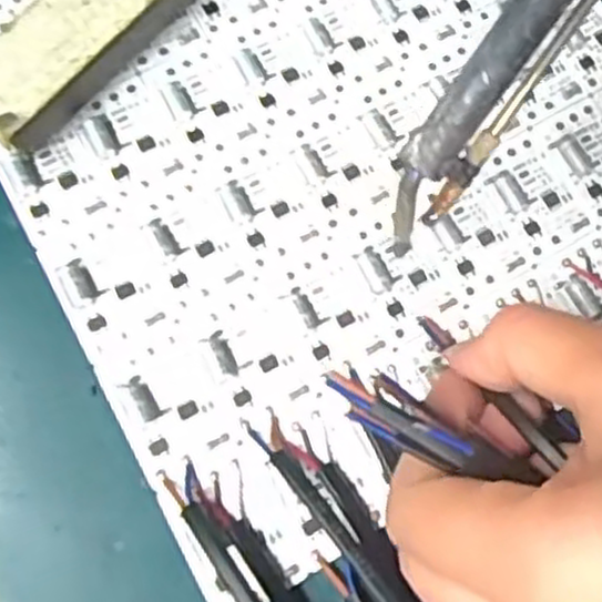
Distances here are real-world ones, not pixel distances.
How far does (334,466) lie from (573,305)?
0.09 m

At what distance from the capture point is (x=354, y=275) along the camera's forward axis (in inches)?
10.00

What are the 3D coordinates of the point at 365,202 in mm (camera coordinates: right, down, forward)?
(21, -32, 259)

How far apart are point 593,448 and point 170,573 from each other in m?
0.12

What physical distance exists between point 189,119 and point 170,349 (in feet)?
0.24

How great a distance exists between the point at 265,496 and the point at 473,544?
7.8 centimetres

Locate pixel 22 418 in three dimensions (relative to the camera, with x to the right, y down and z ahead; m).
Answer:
(-0.076, 0.031, 0.251)

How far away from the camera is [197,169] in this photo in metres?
0.26

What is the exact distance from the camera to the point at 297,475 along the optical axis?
0.761 ft

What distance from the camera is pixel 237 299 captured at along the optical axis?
0.25 metres

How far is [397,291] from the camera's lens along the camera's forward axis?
0.827 feet

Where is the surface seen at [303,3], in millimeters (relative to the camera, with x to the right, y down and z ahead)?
(1, -103, 277)

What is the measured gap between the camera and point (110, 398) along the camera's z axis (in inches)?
9.77

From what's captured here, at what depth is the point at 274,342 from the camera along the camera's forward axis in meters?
0.25

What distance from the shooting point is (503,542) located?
6.68 inches

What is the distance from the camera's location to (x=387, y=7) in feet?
0.89

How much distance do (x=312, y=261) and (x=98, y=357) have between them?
0.220ft

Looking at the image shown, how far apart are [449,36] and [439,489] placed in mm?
157

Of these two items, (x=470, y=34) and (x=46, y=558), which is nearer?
(x=46, y=558)
